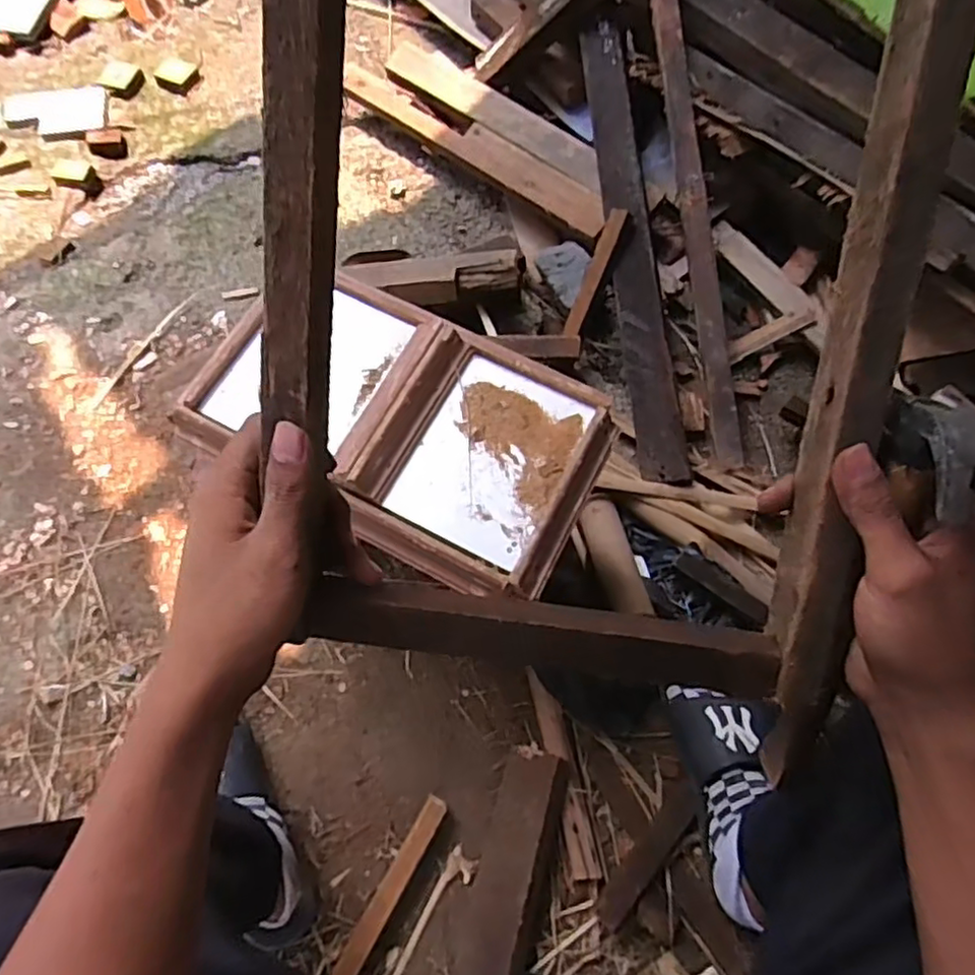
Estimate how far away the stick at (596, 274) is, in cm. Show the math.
Opposite edges: (622, 209), (571, 337)
Actual span ≈ 18.7 cm
Apparent span = √((622 − 571)² + (337 − 209)²) = 138 px
Focal length ≈ 670 px
Depth = focal length × actual span / apparent span = 670 × 18.7 / 138 = 90.8 cm
